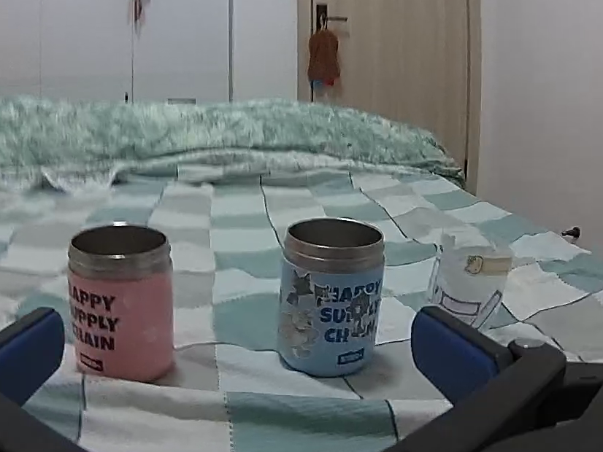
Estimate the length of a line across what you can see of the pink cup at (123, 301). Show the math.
Actual size ≈ 7.8 cm
Edges: (69, 303), (173, 301)
Size in the image = √((173 − 69)² + (303 − 301)²) = 104 px
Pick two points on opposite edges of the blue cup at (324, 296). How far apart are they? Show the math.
Actual size ≈ 7.7 cm
Edges: (280, 294), (381, 300)
Size in the image = √((381 − 280)² + (300 − 294)²) = 101 px
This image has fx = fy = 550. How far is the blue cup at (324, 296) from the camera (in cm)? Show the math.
Distance from the camera = focal length × actual size / size in the image = 550 × 7.7 / 101 = 41.9 cm
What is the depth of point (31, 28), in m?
2.27
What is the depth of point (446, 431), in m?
0.07
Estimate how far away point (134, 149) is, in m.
1.20
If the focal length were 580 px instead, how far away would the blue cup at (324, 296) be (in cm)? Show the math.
Distance from the camera = focal length × actual size / size in the image = 580 × 7.7 / 101 = 44.2 cm
